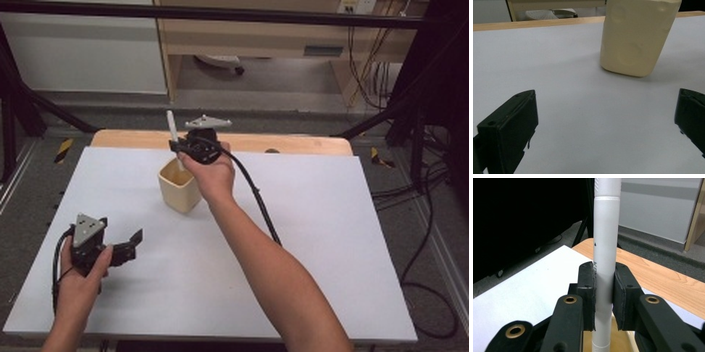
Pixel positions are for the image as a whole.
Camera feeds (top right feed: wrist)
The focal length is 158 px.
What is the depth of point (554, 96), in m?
0.21
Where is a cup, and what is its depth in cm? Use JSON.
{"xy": [638, 35], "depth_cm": 19.5}
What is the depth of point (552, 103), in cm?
19.8
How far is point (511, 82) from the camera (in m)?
0.22
